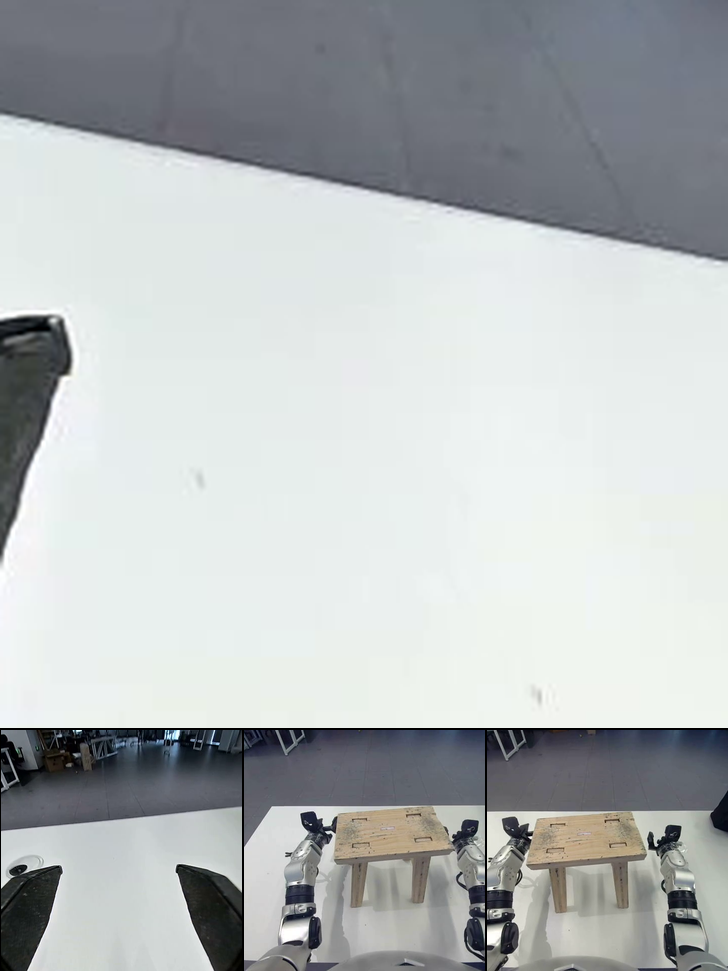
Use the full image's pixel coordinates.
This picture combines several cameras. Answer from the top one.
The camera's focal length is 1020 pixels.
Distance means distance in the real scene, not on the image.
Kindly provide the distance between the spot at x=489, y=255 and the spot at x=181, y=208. about 11.7 cm
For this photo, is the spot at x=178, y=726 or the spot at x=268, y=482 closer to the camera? the spot at x=178, y=726
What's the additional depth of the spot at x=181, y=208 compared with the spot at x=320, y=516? about 9.4 cm
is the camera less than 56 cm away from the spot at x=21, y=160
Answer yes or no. yes
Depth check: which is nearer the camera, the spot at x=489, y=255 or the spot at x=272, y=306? the spot at x=272, y=306
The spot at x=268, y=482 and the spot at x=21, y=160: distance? about 16.2 cm
